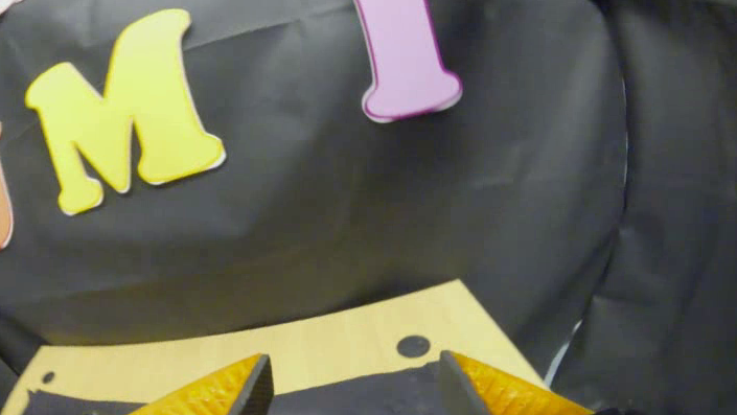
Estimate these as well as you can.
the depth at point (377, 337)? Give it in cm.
approximately 47.0 cm
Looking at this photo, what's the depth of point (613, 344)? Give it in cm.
approximately 66.4 cm
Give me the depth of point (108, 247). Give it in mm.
approximately 431 mm
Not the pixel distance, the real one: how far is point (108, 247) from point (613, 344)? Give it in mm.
approximately 1190 mm
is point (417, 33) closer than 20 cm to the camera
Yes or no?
no
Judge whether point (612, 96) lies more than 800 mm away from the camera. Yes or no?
no
